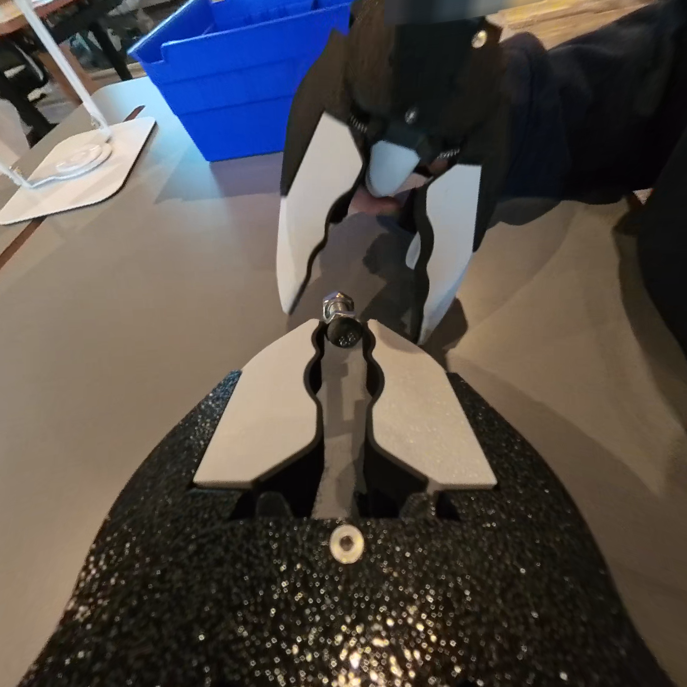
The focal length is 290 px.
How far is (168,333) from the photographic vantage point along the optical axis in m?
0.219

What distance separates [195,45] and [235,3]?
0.675ft

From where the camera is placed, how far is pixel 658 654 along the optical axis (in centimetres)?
10.2

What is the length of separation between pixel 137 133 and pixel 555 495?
612mm

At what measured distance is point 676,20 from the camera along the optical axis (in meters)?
0.177

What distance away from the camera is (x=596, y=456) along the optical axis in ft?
0.444

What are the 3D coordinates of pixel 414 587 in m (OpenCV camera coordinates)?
(0.011, 0.038, 0.045)

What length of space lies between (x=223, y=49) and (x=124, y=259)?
0.680 ft

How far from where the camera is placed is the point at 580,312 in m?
0.174

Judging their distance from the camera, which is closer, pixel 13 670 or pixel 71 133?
pixel 13 670

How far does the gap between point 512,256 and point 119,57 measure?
3.509 m

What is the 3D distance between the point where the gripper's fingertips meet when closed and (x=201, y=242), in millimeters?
204

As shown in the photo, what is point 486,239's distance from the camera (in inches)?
8.53

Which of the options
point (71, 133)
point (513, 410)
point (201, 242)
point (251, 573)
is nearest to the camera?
point (251, 573)

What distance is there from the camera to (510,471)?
0.066m

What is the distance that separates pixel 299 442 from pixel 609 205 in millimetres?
282

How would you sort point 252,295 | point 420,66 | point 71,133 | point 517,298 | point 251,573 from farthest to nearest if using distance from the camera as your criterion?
point 71,133, point 252,295, point 517,298, point 420,66, point 251,573

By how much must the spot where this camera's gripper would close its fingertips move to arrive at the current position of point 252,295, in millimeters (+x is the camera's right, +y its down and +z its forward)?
(-71, -28, 82)

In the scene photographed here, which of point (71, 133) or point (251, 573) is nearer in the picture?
point (251, 573)

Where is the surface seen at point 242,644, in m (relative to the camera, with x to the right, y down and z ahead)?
(-0.014, 0.041, 0.039)

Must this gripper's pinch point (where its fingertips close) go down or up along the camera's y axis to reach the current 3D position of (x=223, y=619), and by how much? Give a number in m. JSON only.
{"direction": "down", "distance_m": 0.049}

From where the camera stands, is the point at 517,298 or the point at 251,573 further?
the point at 517,298

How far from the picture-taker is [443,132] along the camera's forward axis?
0.133 meters

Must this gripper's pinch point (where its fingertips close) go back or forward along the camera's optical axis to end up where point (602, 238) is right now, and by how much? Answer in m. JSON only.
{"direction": "forward", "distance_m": 0.055}

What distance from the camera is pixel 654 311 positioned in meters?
0.167

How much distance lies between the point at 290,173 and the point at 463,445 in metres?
0.134

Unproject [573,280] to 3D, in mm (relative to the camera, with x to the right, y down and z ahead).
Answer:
(148, -41, 186)
